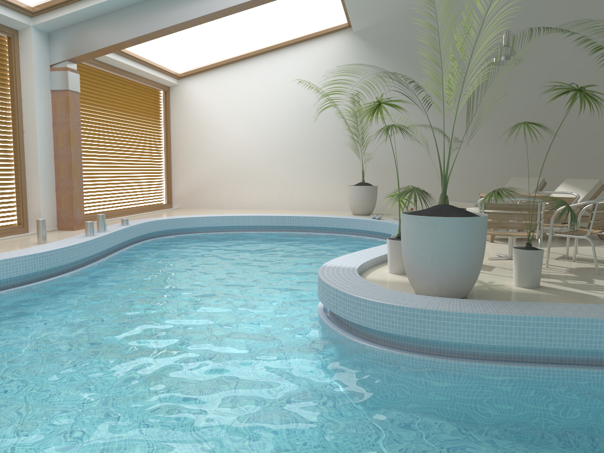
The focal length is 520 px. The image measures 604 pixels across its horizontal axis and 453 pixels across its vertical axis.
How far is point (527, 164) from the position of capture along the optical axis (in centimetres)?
1174

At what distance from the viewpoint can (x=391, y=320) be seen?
3562 millimetres

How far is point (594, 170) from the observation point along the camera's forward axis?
11.5 m

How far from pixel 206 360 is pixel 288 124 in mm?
9738

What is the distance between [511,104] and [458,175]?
1.91 metres

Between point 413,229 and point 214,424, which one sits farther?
point 413,229

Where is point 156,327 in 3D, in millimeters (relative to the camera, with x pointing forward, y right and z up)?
(4125, -1151, -793)

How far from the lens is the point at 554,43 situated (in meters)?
11.4

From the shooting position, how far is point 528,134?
1166cm

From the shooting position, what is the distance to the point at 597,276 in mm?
4879

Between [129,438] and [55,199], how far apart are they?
6.81m

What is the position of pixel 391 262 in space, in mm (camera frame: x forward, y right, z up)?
(4972, 849, -339)

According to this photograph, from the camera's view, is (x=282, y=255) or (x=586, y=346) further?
(x=282, y=255)

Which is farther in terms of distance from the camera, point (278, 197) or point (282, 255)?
point (278, 197)

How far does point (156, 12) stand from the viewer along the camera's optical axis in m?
7.72

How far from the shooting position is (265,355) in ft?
11.5

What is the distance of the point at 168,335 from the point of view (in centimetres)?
392

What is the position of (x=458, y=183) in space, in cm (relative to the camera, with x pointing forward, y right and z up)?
(1203, 359, 98)

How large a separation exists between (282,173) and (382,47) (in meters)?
3.72

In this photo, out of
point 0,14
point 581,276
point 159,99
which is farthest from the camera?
point 159,99

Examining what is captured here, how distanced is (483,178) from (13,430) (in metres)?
11.1

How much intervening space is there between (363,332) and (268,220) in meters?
6.66

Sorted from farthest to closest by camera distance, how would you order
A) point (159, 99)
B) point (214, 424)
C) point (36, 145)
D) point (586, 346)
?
point (159, 99), point (36, 145), point (586, 346), point (214, 424)
